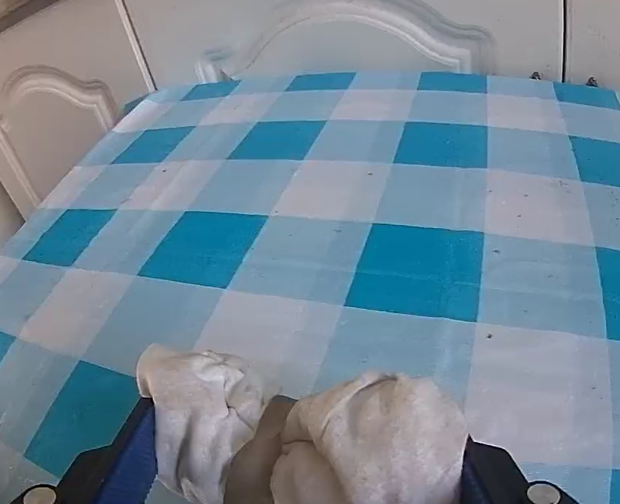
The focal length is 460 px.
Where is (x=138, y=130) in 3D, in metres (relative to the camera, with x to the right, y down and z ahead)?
(-0.157, -0.114, 0.392)

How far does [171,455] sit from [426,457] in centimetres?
6.4

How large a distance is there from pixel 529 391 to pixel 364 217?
122mm

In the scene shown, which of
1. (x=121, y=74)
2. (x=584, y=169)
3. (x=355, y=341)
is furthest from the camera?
(x=121, y=74)

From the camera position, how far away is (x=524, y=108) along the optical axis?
0.30 meters

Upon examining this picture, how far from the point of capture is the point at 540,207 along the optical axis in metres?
0.22

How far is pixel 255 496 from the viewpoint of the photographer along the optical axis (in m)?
0.10

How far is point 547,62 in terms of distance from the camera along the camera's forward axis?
335 mm

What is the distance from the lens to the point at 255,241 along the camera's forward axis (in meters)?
0.24

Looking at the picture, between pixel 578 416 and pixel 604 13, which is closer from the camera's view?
pixel 578 416

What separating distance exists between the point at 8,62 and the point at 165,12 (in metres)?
0.27

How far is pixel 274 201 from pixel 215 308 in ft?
0.26

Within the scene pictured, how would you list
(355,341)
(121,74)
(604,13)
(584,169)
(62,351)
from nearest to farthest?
(355,341), (62,351), (584,169), (604,13), (121,74)

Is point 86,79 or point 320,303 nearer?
point 320,303

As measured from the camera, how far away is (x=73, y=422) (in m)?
0.17

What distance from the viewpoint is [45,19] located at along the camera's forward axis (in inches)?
16.70

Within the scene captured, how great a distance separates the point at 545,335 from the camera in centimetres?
16.4

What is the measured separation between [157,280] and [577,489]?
21.0 cm

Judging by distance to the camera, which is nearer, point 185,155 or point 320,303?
point 320,303

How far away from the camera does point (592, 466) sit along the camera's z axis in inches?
4.77

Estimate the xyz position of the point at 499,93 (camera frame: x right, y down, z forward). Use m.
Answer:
(0.148, -0.126, 0.323)

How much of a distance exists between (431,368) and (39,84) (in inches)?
22.92

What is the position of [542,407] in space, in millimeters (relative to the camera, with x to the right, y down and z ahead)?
(84, 54, 142)
